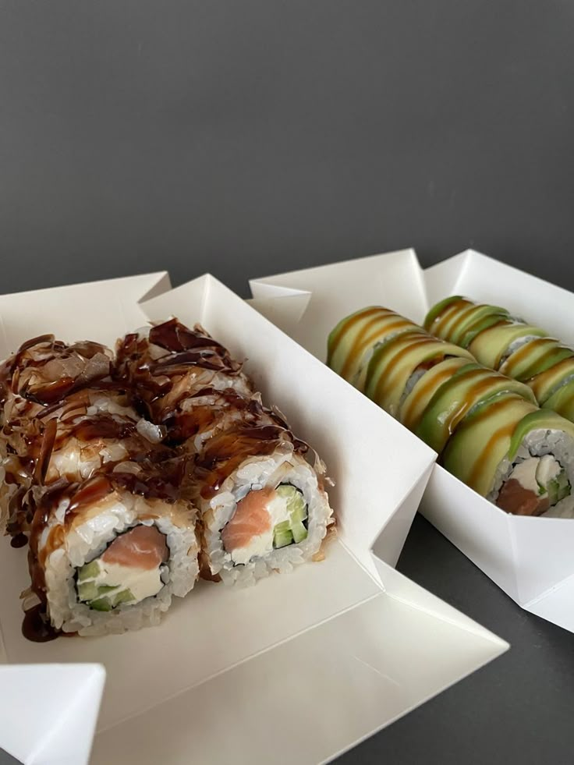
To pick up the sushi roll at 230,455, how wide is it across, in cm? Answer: about 4.0 cm
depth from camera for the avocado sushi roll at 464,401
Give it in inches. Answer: about 17.0 in
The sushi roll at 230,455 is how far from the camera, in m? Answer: about 0.391 m
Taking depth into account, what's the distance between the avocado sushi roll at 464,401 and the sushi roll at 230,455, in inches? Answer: about 4.0 in
